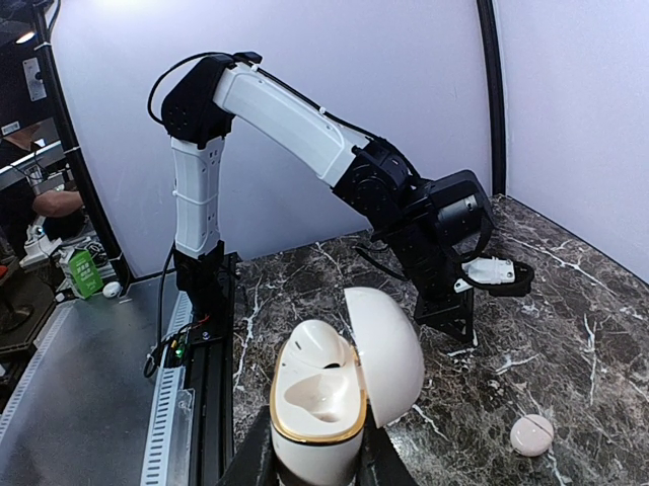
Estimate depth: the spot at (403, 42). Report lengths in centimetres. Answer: Roughly 67.4 cm from the viewpoint.
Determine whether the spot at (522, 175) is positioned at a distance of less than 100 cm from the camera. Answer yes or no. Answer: Yes
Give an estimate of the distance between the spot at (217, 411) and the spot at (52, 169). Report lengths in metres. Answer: Straight line: 0.800 m.
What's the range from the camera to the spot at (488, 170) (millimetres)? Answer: It's about 856 mm away.
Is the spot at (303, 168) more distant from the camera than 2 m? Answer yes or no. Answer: No
